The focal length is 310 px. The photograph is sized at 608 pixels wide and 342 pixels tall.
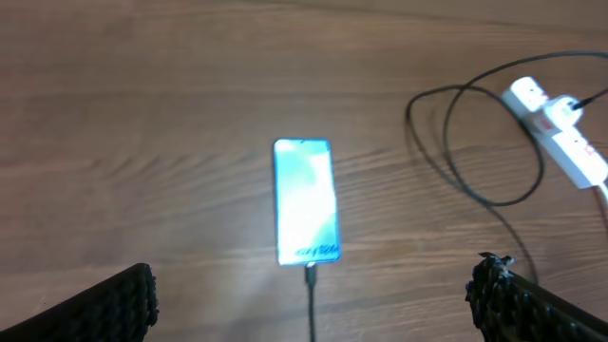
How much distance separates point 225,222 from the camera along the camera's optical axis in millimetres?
363

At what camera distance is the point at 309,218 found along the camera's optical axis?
37.9 cm

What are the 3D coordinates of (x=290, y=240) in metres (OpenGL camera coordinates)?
(-0.017, -0.082, -0.365)

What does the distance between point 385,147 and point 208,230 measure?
0.265 meters

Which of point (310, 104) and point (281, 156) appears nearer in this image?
point (281, 156)

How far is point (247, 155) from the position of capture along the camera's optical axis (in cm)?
39.5

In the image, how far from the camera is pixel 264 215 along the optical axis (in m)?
0.376

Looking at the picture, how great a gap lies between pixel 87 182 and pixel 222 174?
14.7 cm

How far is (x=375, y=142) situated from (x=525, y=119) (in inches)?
11.05

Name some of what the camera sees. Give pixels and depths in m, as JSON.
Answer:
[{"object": "red switch", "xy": [549, 120], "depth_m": 0.472}, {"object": "charger", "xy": [311, 309], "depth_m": 0.353}]

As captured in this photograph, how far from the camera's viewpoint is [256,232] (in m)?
0.367

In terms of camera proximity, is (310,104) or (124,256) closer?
(124,256)

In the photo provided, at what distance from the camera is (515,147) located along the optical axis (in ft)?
1.650

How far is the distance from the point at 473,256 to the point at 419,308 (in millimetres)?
112

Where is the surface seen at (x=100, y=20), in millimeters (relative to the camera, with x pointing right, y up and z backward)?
(-275, 203, -410)

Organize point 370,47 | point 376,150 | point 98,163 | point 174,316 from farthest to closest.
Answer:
point 370,47 → point 376,150 → point 98,163 → point 174,316

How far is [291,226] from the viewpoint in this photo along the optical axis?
0.371 metres

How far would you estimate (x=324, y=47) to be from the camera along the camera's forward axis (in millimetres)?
481
